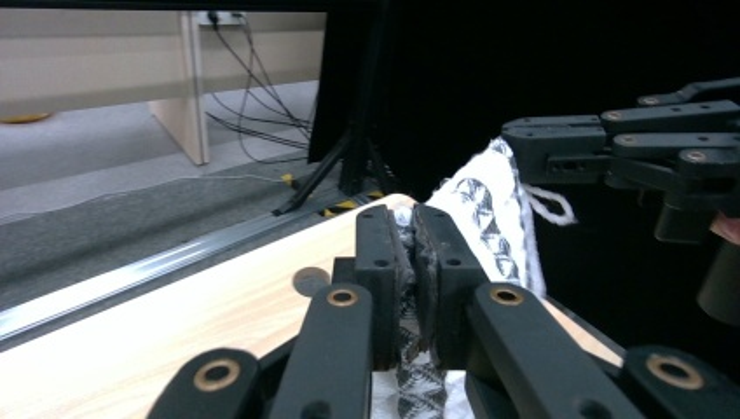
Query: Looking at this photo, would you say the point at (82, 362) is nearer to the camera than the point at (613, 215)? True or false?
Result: true
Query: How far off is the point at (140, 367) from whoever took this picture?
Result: The camera sees the point at (140, 367) at a depth of 354 millimetres.
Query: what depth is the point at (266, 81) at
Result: The distance from the camera to the point at (266, 81) is 1591 millimetres.
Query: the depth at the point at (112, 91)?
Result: The point at (112, 91) is at a depth of 1250 millimetres.
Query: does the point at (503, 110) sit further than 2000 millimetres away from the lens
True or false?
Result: false
